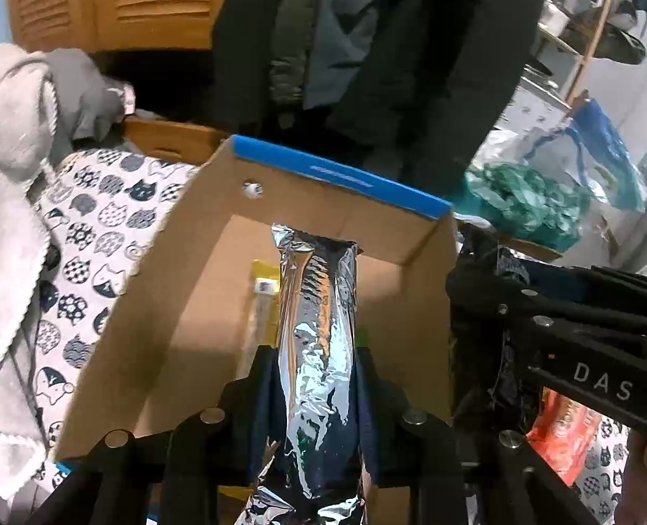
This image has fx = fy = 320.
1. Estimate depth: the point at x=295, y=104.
about 541 mm
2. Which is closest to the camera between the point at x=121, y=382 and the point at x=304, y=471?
the point at x=304, y=471
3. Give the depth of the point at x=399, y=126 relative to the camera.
about 593 mm
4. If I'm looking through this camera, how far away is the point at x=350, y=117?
about 569 mm
